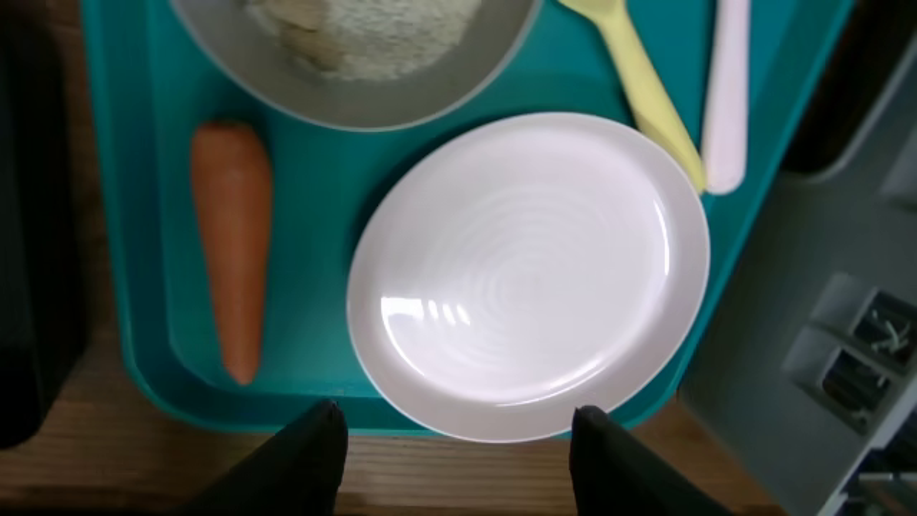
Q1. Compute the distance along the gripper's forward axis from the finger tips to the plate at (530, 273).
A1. 14.7cm

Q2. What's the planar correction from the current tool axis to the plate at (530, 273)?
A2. right by 3.8cm, then down by 4.2cm

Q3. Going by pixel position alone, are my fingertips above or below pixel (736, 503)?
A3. above

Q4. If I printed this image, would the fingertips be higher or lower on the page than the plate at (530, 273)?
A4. lower

